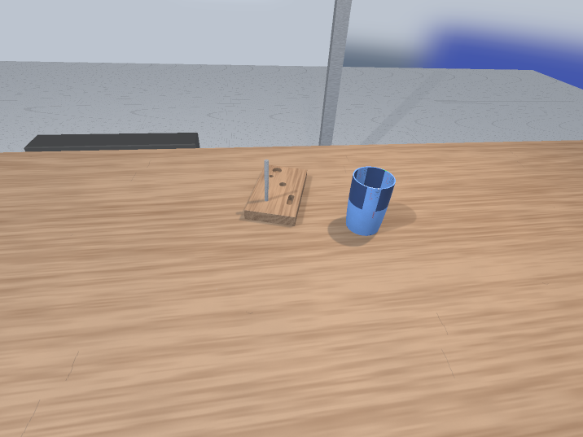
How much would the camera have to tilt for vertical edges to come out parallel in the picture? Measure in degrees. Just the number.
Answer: 39
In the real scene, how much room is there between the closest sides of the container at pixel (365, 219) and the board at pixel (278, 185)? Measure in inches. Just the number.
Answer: 2
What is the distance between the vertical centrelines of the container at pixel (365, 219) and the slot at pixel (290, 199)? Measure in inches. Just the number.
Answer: 4
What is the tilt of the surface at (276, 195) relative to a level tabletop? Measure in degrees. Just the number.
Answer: 0
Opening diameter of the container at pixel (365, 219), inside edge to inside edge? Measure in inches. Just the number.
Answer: 2
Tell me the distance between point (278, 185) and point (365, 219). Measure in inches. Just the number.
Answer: 5
